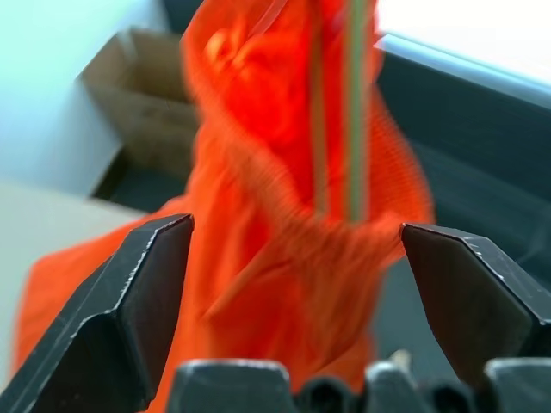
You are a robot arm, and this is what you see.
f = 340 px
<question>What's the range from the camera to the spot at pixel (x=118, y=105)? (Unit: cm) Format: JSON</question>
<answer>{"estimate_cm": 93.9}</answer>
<question>Using depth, how far is the spot at pixel (x=127, y=317) from the spot at pixel (x=155, y=387)? (Unit: cm) Format: JSON</question>
<answer>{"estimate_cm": 1.9}</answer>
<question>So which is further, the spot at pixel (x=155, y=387) or the spot at pixel (x=42, y=270)? Format: JSON</question>
<answer>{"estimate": "spot at pixel (x=42, y=270)"}</answer>
<question>Tell me the distance between the camera and the spot at pixel (x=295, y=50). (Unit: cm) Format: JSON</question>
<answer>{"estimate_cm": 14.1}</answer>
<question>What's the range from the camera to the spot at pixel (x=127, y=317)? (Unit: cm) Format: JSON</question>
<answer>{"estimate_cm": 6.1}</answer>
<question>how far away is the spot at pixel (x=517, y=335) from the spot at pixel (x=549, y=314)
(Unit: cm) Format: JSON</question>
<answer>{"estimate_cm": 0.7}</answer>
